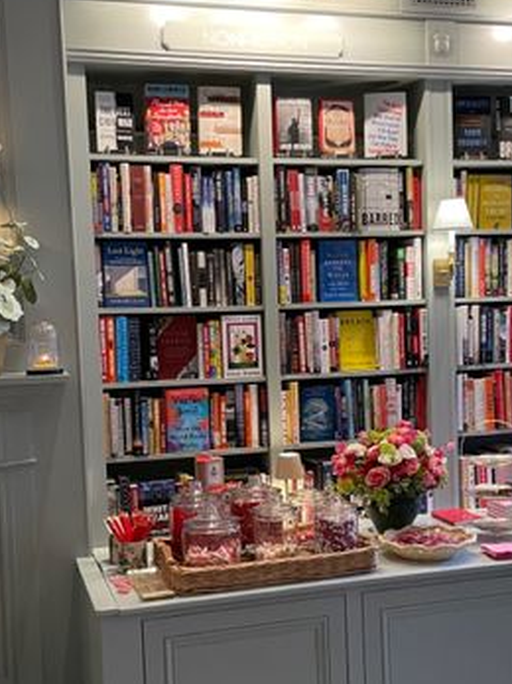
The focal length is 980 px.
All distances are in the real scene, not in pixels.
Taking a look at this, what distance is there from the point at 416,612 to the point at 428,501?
3.76 feet

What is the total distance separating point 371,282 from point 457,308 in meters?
0.42

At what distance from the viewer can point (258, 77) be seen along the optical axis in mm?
3887

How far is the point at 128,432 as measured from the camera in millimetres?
3851

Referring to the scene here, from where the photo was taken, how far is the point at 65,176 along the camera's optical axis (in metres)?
3.47

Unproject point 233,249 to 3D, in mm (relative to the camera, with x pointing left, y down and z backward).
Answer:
(90, -368, -3972)

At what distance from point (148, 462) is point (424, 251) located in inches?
57.0

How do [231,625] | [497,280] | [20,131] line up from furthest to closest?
[497,280]
[20,131]
[231,625]

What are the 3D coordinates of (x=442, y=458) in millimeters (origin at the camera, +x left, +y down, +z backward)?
(-640, 400, -3339)

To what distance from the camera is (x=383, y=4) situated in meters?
3.95

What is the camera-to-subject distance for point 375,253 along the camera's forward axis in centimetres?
414

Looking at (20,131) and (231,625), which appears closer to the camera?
(231,625)

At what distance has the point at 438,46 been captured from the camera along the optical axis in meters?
4.01

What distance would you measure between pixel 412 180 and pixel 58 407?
1777mm

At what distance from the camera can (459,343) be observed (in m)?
4.22

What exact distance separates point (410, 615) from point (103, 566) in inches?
40.7

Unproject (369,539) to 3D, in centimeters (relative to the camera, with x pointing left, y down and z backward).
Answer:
(-38, 66, -326)

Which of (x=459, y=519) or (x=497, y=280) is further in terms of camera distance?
(x=497, y=280)

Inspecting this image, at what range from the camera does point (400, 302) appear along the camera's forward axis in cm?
410

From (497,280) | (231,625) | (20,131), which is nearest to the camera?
(231,625)

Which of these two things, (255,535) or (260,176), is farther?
(260,176)

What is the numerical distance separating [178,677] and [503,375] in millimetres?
2153

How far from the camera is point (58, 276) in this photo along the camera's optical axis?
3.45 m
